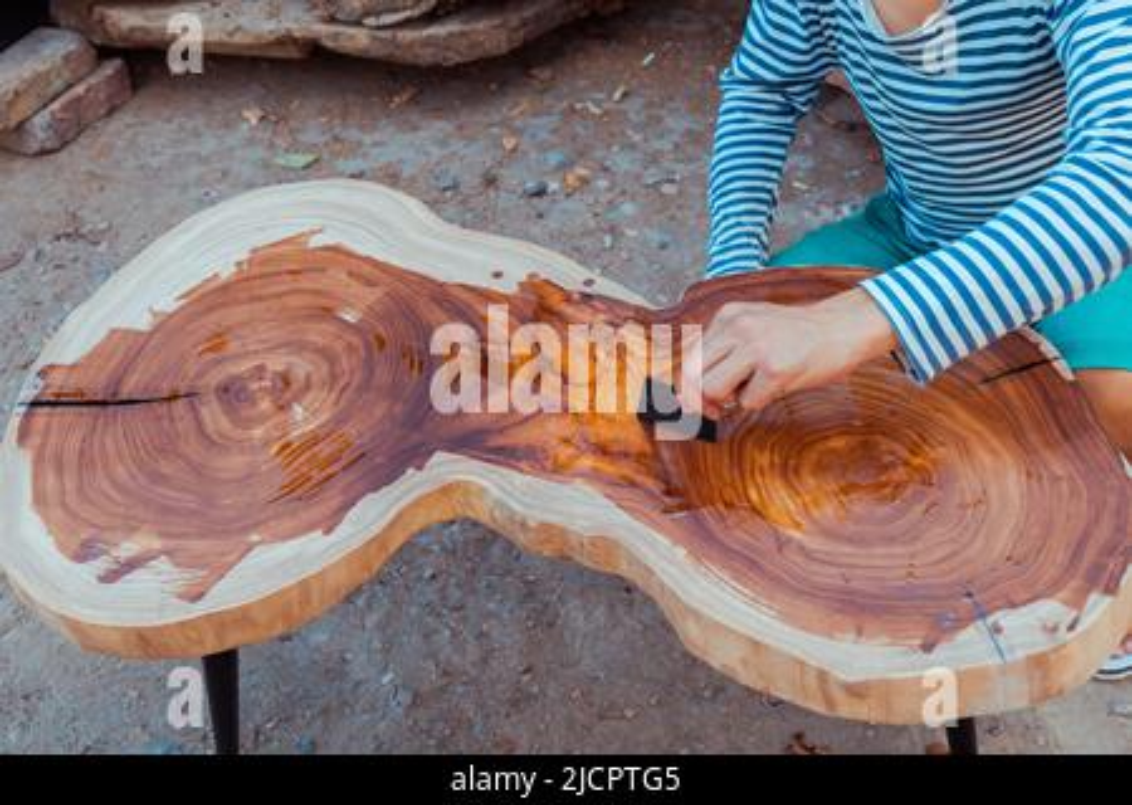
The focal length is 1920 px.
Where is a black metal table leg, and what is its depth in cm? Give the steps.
Pixel: (222, 698)
Endpoints: (222, 652), (227, 753)
Size in the image = sqrt((227 - 222)^2 + (753 - 652)^2) = 101 px
Physical size ≈ 9.0 cm
Distance = focal length * physical size / size in the image = 1920 * 9.0 / 101 = 171.1 cm
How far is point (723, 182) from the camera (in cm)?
176.7
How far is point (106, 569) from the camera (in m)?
1.459
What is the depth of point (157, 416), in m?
1.568
